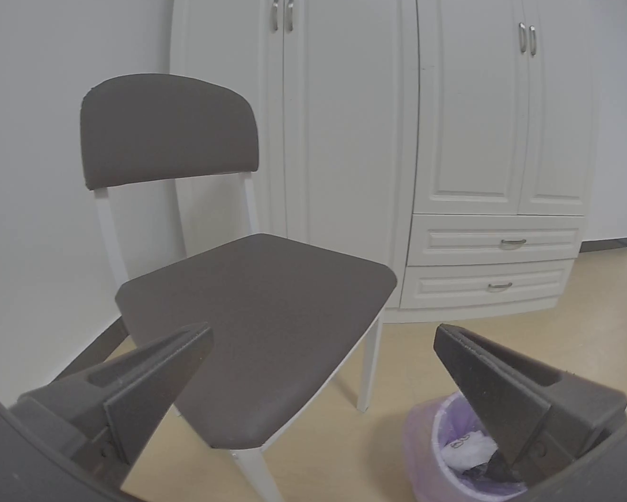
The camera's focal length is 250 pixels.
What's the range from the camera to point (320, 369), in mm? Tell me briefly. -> Measured from the camera, point (320, 369) is 255 mm away.
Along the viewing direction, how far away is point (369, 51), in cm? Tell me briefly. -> Along the camera's viewing axis, point (369, 51) is 53.8 cm out.
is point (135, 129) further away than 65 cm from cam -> No
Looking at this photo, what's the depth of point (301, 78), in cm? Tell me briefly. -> Measured from the camera, point (301, 78) is 59.1 cm away.
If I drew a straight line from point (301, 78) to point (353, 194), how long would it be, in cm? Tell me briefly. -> Taking depth into account, point (301, 78) and point (353, 194) are 37.9 cm apart.
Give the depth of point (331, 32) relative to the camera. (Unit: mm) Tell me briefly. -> Seen from the camera, point (331, 32) lies at a depth of 524 mm.
